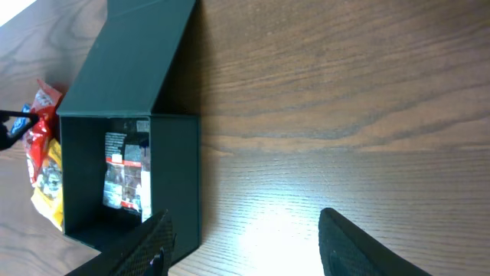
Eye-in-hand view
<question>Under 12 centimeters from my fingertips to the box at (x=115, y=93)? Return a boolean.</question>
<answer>False</answer>
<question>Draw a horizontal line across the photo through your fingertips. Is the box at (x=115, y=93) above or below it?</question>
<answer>Above</answer>
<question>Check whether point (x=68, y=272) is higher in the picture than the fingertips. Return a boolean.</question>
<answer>False</answer>
